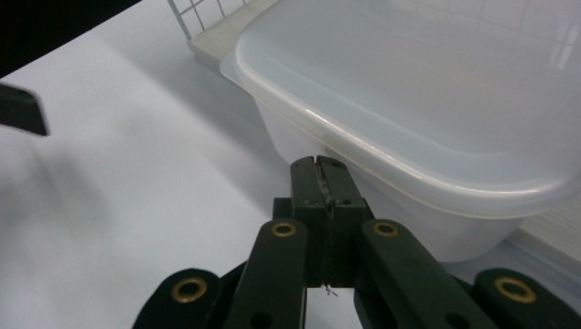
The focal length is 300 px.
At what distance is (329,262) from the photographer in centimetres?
8.1

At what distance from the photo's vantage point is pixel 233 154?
19.4 cm

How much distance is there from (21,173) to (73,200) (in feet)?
0.222

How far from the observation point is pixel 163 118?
0.752 feet

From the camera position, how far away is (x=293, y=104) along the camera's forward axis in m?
0.105

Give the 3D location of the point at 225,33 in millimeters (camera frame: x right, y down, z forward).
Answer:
(-55, -113, 255)

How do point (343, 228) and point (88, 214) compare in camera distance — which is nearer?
point (343, 228)

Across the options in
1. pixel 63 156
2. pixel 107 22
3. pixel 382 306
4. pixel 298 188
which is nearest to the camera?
pixel 382 306

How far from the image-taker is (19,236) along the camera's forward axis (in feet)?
0.631

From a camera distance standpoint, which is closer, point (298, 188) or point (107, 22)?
point (298, 188)

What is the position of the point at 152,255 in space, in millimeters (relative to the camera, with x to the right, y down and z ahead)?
(-76, 50, 165)

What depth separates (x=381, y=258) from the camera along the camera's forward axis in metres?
0.062

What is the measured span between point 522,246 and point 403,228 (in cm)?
8.8

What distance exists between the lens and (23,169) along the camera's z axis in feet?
0.752

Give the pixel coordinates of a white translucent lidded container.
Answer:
(426, 115)

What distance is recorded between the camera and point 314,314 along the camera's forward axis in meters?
0.131

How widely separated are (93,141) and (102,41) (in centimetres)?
15.7

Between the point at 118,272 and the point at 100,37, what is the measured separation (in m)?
0.285
